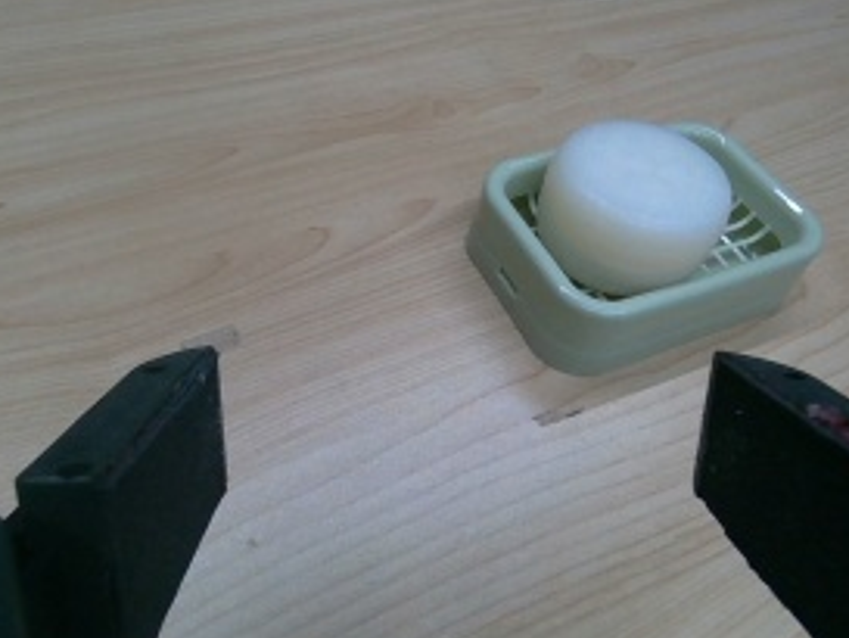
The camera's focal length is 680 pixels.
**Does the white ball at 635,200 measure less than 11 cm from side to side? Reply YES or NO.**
YES

